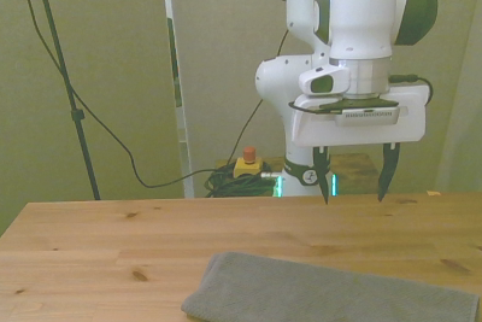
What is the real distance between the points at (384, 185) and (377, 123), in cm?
10.3
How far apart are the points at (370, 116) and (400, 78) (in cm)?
6.5
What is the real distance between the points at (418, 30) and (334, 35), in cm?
14.4
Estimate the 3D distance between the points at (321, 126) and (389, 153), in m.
0.12
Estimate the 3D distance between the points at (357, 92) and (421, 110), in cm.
10.7
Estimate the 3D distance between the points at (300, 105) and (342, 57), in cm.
8.5
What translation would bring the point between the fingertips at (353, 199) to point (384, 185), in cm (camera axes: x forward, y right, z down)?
-2.4, 4.3, -2.1
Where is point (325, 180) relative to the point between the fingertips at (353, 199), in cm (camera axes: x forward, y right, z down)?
-2.6, -5.0, -2.8
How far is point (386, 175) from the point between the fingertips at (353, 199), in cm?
6.4
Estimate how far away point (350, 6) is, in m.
0.61
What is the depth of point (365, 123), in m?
0.70
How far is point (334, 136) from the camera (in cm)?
70.6
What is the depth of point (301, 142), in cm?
71.0
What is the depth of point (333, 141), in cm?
70.9
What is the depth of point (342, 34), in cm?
63.3
